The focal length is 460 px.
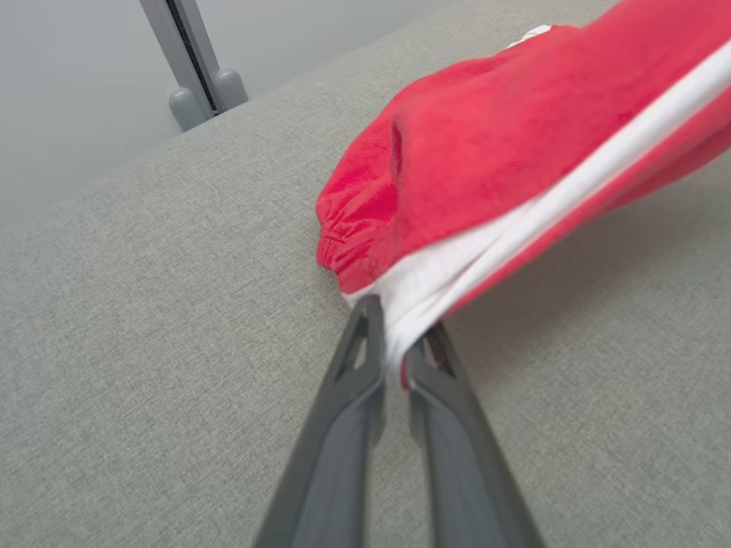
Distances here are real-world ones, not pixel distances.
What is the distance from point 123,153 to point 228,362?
0.558 metres

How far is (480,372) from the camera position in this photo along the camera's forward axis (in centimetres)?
21.1

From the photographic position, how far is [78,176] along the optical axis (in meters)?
0.652

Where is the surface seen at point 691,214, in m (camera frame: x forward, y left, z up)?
(0.252, -0.191, 0.035)

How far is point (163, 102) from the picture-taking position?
666mm

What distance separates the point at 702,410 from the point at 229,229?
27.1 centimetres

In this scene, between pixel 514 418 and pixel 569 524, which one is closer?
pixel 569 524

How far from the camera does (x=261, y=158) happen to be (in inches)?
13.17

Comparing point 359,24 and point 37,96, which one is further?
point 359,24

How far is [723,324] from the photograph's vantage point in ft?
0.701

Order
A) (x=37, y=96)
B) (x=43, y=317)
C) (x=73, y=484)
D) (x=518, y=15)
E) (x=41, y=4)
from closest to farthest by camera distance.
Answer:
1. (x=73, y=484)
2. (x=43, y=317)
3. (x=518, y=15)
4. (x=41, y=4)
5. (x=37, y=96)

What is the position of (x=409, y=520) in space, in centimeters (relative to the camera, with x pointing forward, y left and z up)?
(18.0, -1.7, -9.8)

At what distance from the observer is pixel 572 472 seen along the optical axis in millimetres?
183

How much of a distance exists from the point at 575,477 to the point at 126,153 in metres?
0.694

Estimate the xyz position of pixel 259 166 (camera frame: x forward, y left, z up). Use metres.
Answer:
(0.328, 0.074, 0.075)

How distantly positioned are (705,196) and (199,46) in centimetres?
64.4

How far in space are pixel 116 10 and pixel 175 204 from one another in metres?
0.405

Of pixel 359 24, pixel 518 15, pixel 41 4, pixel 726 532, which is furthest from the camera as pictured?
pixel 359 24

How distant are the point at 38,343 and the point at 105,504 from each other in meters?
0.108

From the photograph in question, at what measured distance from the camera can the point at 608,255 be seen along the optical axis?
0.789 feet

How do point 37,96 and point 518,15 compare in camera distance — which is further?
point 37,96

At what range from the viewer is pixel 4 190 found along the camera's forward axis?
609 mm

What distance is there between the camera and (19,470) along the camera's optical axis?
0.703 ft
